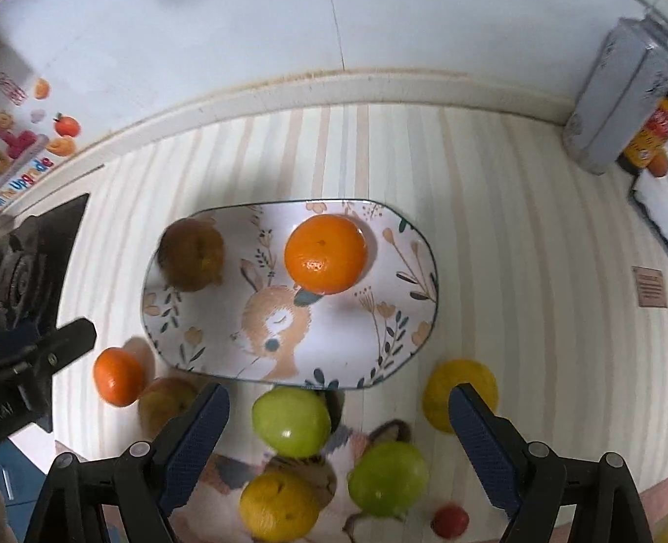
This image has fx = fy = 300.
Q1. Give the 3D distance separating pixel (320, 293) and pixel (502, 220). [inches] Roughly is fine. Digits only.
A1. 8

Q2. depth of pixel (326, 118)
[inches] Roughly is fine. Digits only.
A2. 13

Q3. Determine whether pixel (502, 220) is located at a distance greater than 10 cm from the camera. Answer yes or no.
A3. yes

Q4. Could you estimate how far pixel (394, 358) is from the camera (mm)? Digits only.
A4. 217

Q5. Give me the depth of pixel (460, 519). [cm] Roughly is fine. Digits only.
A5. 16

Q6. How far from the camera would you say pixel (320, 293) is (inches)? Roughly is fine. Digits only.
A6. 9

